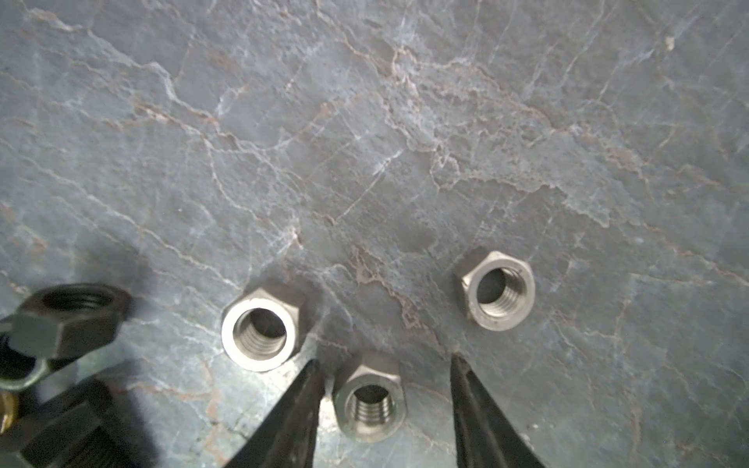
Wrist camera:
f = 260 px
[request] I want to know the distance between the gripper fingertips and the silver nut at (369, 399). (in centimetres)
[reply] 1.3
